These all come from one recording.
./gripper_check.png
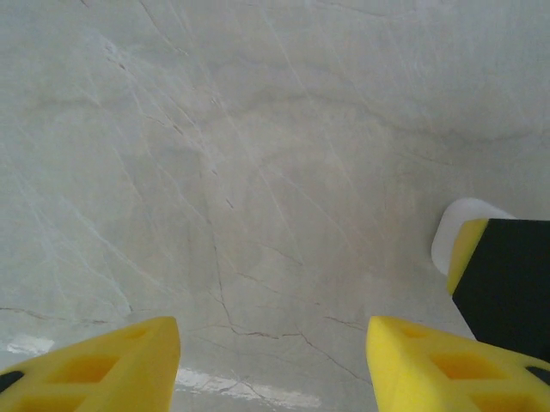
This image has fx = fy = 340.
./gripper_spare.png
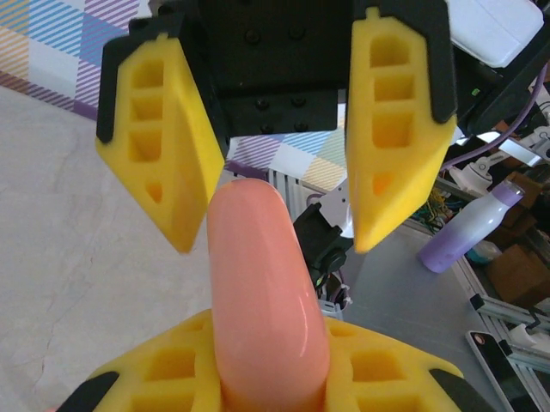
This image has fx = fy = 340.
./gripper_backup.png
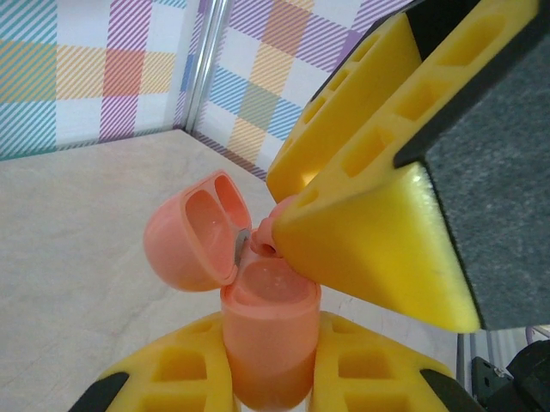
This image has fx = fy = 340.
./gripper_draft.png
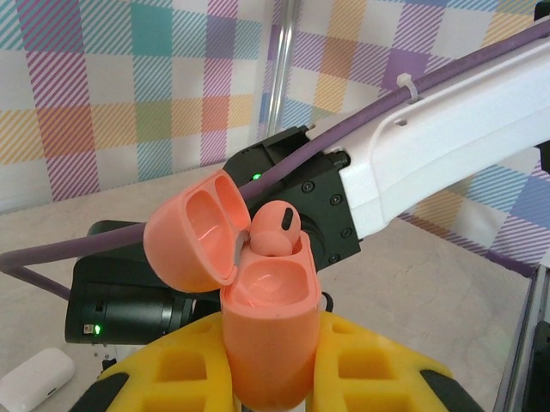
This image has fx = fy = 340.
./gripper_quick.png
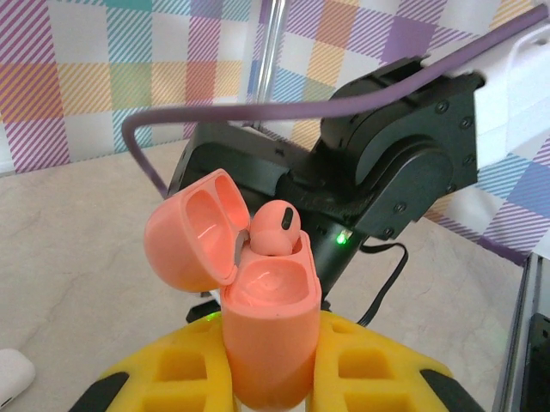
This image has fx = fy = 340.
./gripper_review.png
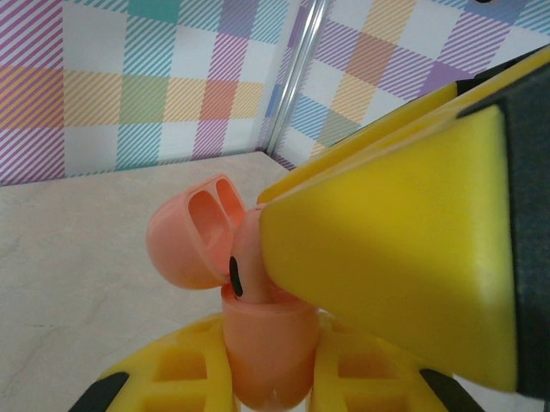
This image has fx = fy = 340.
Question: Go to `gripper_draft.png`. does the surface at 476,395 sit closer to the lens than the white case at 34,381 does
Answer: No.

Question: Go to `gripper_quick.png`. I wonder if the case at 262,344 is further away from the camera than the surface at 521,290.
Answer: No.

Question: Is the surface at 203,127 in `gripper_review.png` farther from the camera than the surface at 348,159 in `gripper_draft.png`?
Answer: Yes.

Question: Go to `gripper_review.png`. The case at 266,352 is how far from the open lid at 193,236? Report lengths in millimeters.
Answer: 26 mm.

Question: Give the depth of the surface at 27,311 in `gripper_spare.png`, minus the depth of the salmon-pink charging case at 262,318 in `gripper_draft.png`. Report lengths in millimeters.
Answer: 303 mm.

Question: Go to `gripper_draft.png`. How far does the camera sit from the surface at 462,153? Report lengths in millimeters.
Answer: 177 mm.

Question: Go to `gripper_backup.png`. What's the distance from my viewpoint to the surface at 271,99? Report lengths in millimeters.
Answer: 765 mm.

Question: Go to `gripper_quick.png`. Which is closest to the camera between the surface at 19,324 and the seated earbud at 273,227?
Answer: The seated earbud at 273,227.

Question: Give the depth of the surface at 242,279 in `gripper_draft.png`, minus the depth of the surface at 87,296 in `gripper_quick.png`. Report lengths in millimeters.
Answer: -305 mm.

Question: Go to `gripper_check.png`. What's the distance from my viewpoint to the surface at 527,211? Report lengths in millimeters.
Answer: 210 mm.

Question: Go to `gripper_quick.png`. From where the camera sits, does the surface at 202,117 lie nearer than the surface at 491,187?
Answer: Yes.

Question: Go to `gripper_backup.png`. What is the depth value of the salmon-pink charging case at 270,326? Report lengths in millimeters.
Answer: 60 mm.

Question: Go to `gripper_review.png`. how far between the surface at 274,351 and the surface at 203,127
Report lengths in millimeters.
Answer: 711 mm.

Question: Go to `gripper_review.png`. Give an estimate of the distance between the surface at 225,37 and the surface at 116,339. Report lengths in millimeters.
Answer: 557 mm.

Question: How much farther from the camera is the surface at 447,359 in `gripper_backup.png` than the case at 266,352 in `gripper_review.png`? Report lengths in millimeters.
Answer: 422 mm.

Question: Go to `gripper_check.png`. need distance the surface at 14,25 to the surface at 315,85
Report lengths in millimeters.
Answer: 122 mm.

